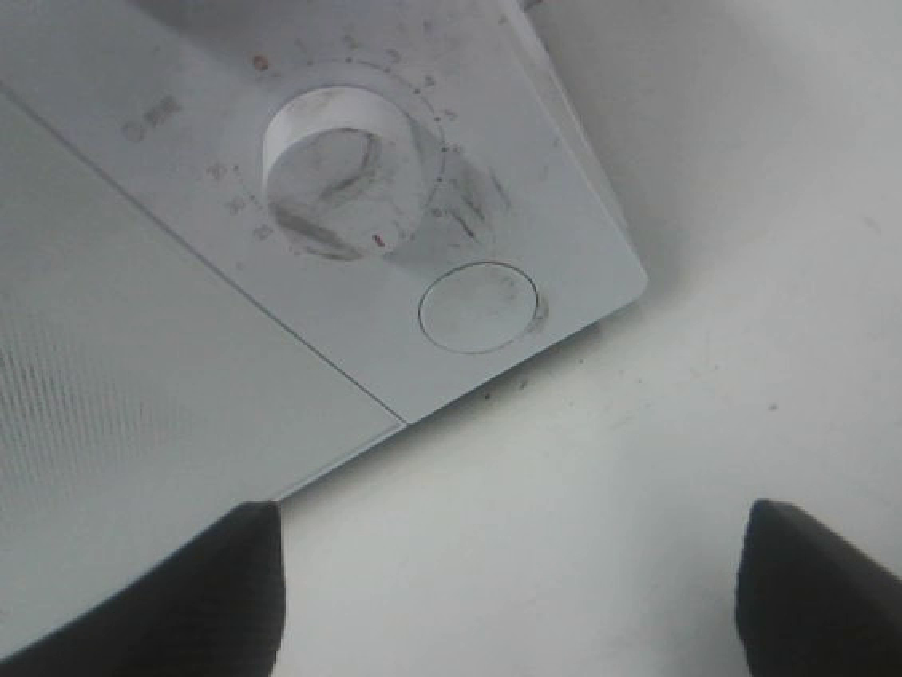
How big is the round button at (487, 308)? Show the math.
Actual size ≈ 3.5 cm
Endpoints: (420, 308), (537, 308)
Apparent size = 537 - 420 = 117 px
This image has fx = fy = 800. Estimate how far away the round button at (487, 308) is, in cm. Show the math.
Distance = focal length × actual size / apparent size = 800 × 3.5 / 117 = 23.9 cm
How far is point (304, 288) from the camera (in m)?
0.217
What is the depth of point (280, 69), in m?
0.174
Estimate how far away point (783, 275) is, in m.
0.245
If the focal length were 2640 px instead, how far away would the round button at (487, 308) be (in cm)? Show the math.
Distance = focal length × actual size / apparent size = 2640 × 3.5 / 117 = 79.0 cm
